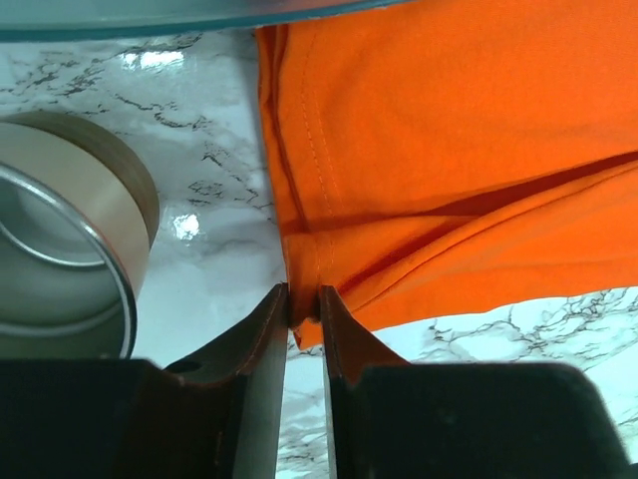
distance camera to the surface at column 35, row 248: 6.4 in.
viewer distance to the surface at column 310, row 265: 6.7 in.
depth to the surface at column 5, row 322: 5.1 in.
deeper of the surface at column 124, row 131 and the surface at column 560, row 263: The surface at column 560, row 263.
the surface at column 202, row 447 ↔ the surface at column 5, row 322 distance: 4.6 in.
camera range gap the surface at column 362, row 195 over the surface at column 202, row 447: 4.9 in.
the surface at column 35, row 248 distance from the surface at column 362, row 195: 5.6 in.
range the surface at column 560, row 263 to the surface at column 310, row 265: 5.9 in.
